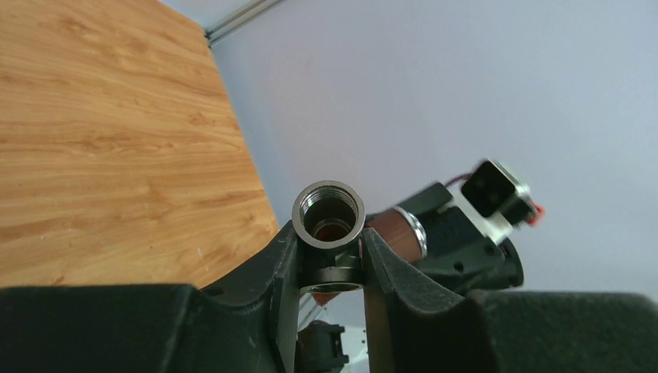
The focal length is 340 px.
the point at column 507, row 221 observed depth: 28 centimetres
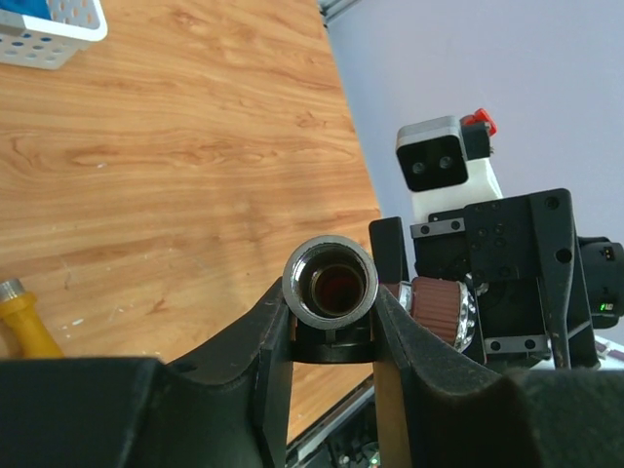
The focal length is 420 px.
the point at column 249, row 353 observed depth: 8 centimetres
